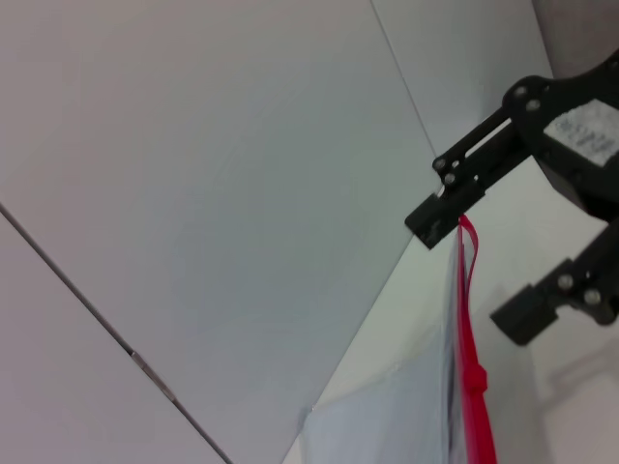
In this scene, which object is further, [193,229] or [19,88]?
[193,229]

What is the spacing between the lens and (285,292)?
47.3 centimetres

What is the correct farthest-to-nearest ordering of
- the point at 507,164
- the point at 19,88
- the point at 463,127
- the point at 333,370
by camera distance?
the point at 463,127 > the point at 333,370 > the point at 19,88 > the point at 507,164

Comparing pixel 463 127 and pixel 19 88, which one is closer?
pixel 19 88

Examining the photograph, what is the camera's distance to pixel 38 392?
325mm

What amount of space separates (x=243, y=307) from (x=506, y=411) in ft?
0.644

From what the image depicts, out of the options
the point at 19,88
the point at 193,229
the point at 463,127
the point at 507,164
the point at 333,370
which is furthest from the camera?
the point at 463,127

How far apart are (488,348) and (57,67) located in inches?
13.84

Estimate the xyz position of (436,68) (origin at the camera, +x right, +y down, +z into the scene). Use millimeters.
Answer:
(148, -185, 658)

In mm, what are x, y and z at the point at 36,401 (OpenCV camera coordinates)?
(-146, 91, 325)

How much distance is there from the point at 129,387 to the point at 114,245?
0.089 metres

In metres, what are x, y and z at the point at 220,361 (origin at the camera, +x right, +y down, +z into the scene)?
(-0.059, 0.091, 0.422)

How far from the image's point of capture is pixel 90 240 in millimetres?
351

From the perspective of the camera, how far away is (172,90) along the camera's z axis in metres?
0.394

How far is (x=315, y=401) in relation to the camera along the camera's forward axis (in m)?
0.495

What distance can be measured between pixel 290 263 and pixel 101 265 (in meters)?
0.165

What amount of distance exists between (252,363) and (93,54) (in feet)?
0.791

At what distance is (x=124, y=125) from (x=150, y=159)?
27mm

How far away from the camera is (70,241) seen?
1.120ft

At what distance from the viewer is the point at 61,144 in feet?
1.109

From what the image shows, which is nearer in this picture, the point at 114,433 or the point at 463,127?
the point at 114,433

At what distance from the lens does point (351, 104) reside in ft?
1.774

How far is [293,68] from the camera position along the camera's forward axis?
48.3 centimetres
